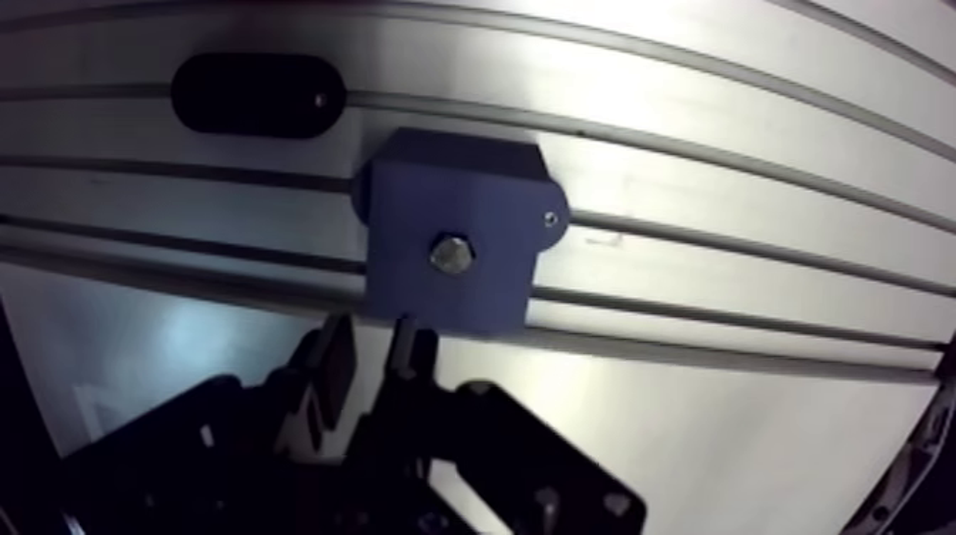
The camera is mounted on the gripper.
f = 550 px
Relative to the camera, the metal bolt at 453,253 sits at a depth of 23.1 cm.
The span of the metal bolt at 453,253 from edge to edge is 1.9 cm.
